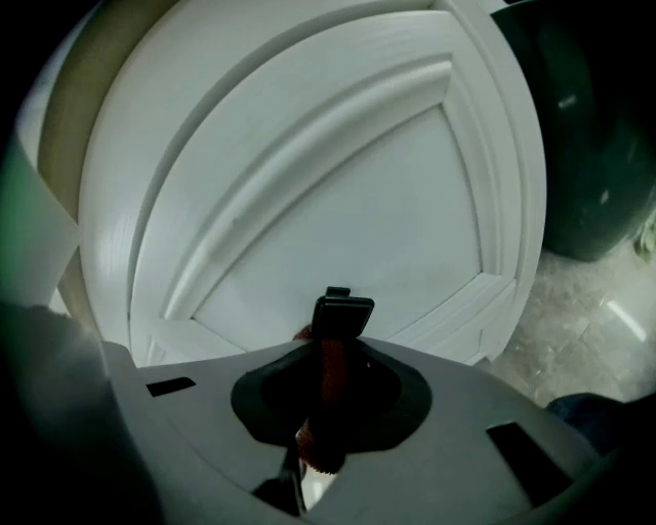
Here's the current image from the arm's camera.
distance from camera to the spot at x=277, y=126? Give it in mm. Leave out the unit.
42
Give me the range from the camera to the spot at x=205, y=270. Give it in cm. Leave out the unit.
6.5
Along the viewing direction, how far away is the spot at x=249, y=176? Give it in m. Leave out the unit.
0.049
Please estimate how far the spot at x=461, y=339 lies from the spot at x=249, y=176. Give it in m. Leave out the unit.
0.227
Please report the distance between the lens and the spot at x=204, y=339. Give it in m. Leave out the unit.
0.089
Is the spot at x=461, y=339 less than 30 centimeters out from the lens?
yep
